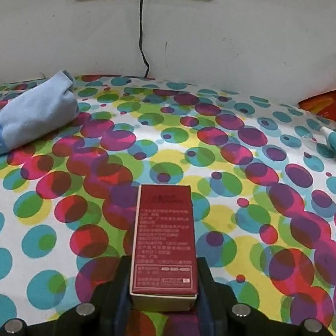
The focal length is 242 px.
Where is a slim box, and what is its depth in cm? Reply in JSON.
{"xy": [163, 238], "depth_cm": 10.9}
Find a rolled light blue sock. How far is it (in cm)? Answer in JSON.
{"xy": [30, 112], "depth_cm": 17.9}
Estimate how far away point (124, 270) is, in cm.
10.3
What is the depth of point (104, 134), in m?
0.209
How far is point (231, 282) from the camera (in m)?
0.126
